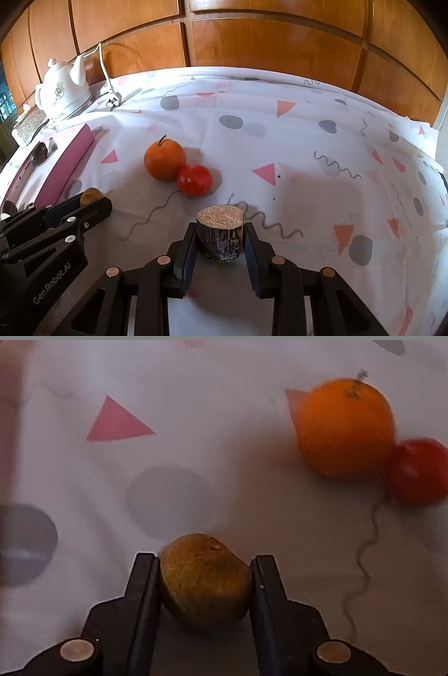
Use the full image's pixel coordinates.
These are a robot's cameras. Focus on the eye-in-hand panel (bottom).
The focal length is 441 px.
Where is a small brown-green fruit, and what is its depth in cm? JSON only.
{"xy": [206, 591], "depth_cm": 10.5}
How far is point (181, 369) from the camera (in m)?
0.197
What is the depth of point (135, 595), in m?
0.098
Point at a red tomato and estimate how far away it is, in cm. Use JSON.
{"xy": [421, 473], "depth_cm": 14.8}
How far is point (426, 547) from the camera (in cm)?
14.8
